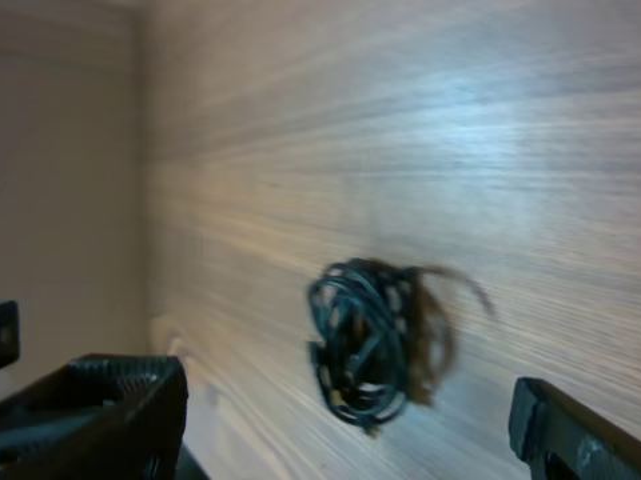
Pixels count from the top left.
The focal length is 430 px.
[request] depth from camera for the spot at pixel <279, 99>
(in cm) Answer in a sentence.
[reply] The spot at pixel <279, 99> lies at roughly 45.3 centimeters from the camera.
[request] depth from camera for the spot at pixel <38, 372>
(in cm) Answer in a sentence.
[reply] The spot at pixel <38, 372> lies at roughly 82.5 centimeters from the camera.
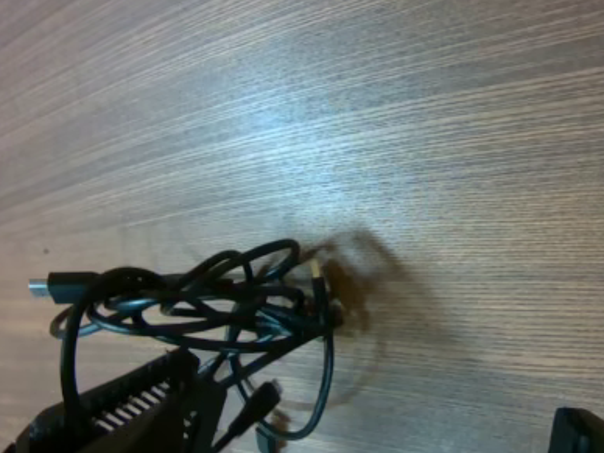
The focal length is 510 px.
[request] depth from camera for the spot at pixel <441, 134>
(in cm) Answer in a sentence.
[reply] The spot at pixel <441, 134> lies at roughly 26.6 centimeters from the camera.
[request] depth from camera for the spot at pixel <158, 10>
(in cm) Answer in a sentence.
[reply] The spot at pixel <158, 10> lies at roughly 38.5 centimeters from the camera.
